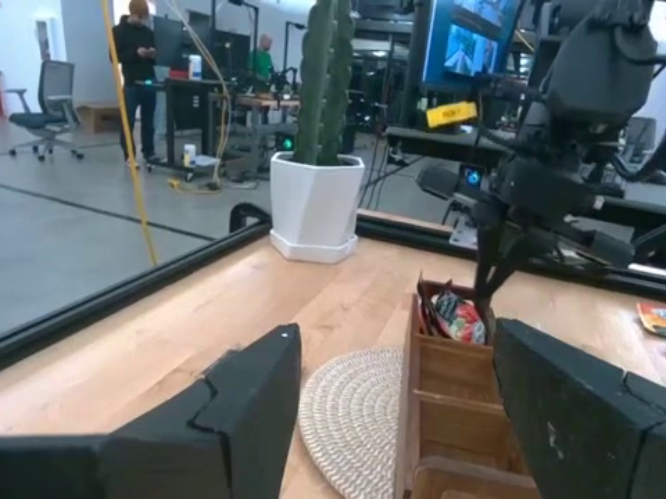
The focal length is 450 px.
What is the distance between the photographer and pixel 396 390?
38.0 cm

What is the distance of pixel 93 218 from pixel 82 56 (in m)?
3.009

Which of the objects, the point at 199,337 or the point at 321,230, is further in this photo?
the point at 321,230

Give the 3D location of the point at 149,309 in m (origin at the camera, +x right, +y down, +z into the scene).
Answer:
(-0.191, 0.063, 0.474)

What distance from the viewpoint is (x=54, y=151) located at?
502.2 centimetres

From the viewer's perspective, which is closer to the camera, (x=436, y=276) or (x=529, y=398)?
(x=529, y=398)

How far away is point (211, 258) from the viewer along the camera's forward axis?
1.985 ft

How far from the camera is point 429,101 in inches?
47.90

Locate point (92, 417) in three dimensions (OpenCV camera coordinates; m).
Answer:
(-0.170, 0.119, 0.322)

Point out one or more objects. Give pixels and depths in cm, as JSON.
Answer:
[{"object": "round woven mat", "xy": [355, 415], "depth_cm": 34.5}]

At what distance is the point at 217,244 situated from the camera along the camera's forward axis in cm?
62.6

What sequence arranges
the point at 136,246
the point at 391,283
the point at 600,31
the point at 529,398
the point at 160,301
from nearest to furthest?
the point at 529,398 → the point at 600,31 → the point at 160,301 → the point at 391,283 → the point at 136,246

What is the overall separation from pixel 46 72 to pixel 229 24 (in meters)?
1.894

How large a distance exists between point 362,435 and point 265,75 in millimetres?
4756

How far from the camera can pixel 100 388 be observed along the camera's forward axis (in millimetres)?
351

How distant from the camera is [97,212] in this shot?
3.306 metres

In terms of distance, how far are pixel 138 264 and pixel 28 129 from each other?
3189 mm

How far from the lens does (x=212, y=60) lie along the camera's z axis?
4163 mm
